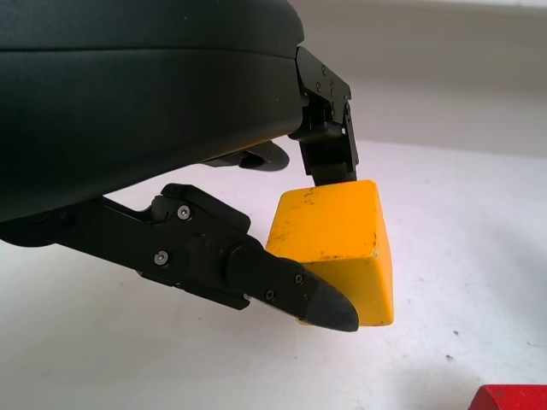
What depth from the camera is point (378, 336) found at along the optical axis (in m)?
0.220

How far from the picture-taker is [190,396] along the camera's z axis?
0.593 feet

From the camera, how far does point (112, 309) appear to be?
0.225 meters

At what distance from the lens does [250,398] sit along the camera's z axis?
0.597 ft

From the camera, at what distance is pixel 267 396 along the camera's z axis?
7.21 inches
